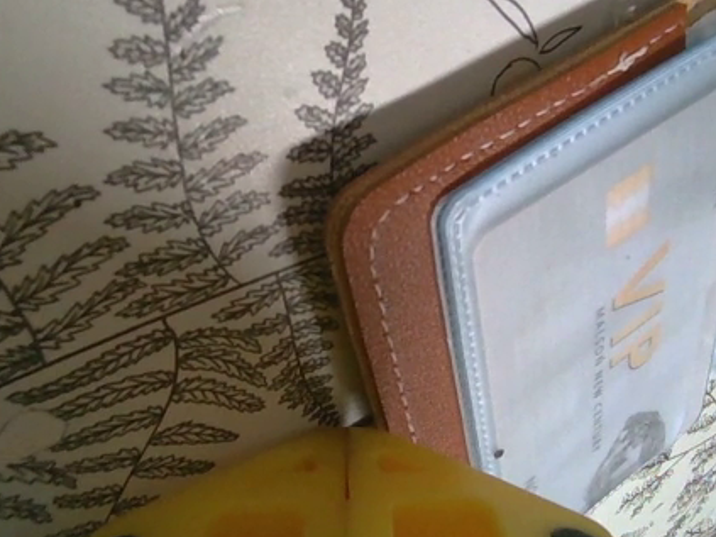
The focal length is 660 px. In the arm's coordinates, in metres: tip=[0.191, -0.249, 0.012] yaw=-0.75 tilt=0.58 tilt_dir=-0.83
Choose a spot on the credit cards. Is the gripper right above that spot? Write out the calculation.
Credit cards: at (598, 302)
Spot straight below the gripper: (338, 451)
Offset right in the picture: about 0.039 m
Offset up in the picture: about 0.017 m
Picture right, in the arm's axes = (cos(yaw), sin(yaw)) = (cos(-0.75), sin(-0.75)) = (0.732, -0.682)
Picture up, in the arm's axes = (-sin(yaw), cos(yaw)) = (0.682, 0.732)
Move = offset right * picture right + offset up * picture up = 0.039 * (0.732, -0.682) + 0.017 * (0.682, 0.732) = (0.040, -0.014) m
Goal = tip + move = (0.191, -0.249) + (0.040, -0.014) = (0.231, -0.263) m
Length of the move = sqrt(0.040^2 + (-0.014)^2) = 0.042 m
Lined up (within 0.02 m)? 0.042 >= 0.02, so no
